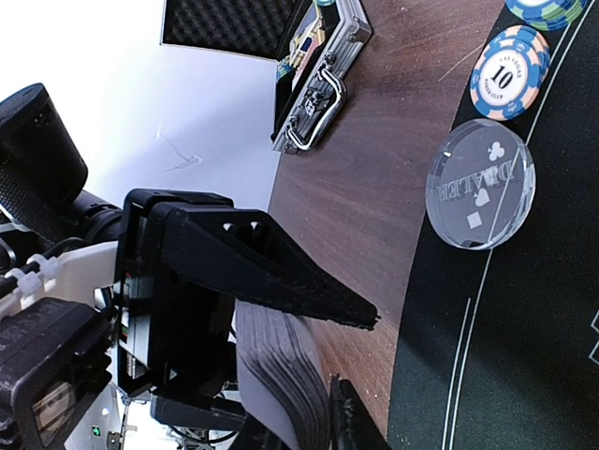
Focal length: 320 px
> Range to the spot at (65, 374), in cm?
Roughly 6.1 cm from the viewpoint.
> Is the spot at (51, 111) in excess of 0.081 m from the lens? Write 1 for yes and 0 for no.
1
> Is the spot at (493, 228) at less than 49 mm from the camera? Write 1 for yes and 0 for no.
0
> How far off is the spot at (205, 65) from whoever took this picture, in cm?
I'd say 47.8 cm.
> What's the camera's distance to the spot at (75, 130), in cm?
Estimated at 44.3 cm.
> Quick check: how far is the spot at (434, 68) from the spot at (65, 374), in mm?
I get 231 mm.
